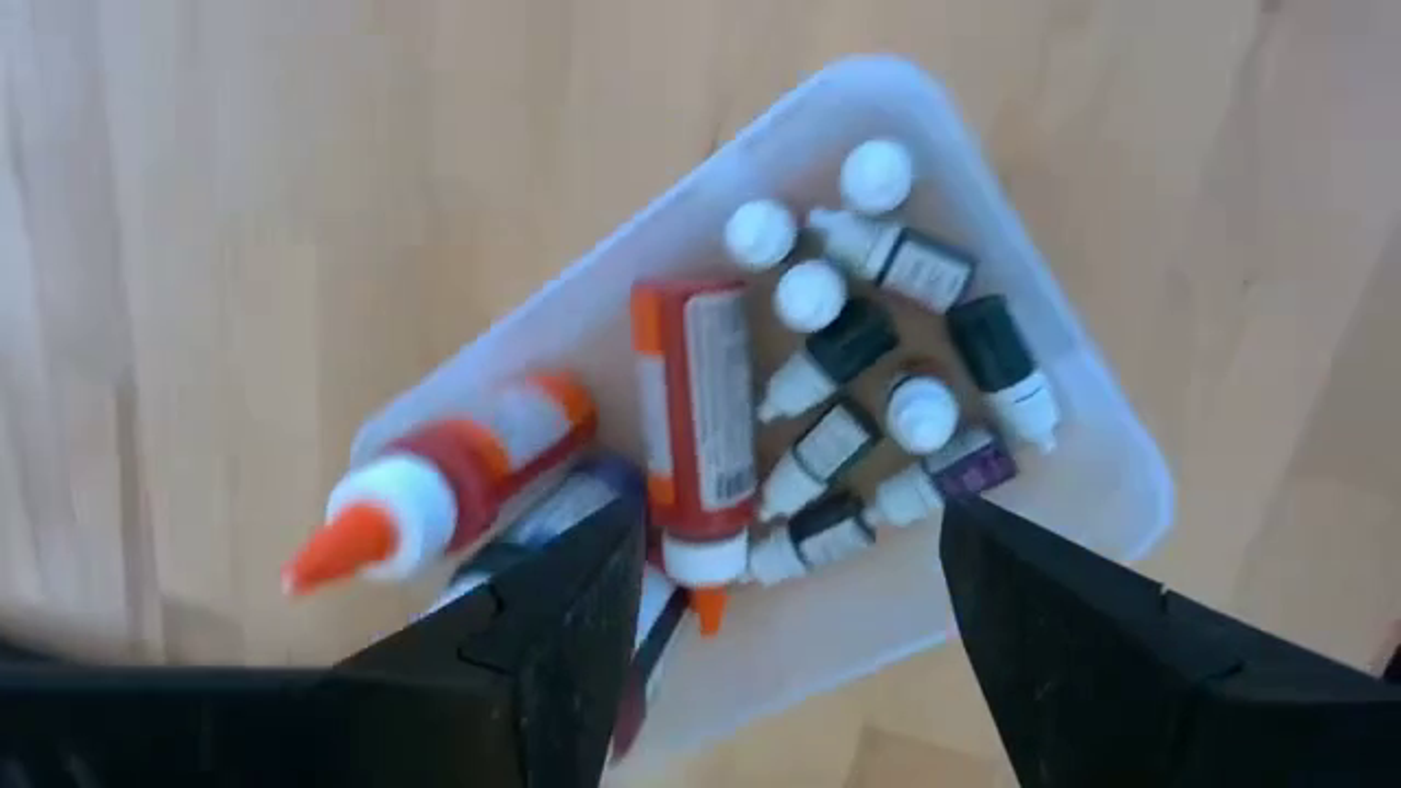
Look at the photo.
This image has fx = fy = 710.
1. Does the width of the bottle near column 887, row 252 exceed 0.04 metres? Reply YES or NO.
NO
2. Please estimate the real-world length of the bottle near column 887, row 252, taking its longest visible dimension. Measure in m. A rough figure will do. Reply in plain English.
It's 0.05 metres long.
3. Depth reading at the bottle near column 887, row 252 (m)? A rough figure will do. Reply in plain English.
0.20 metres, roughly.
